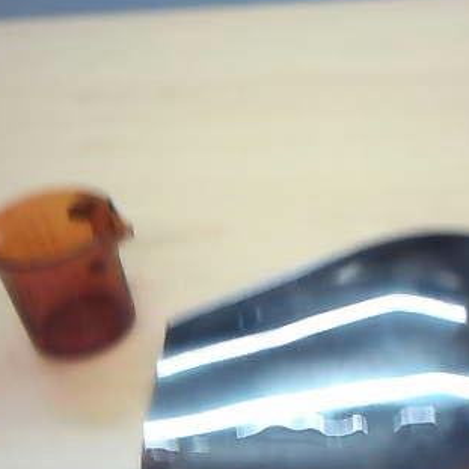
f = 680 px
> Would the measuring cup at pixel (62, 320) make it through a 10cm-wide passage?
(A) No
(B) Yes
(B)
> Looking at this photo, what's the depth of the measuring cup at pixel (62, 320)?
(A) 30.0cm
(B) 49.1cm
(A)
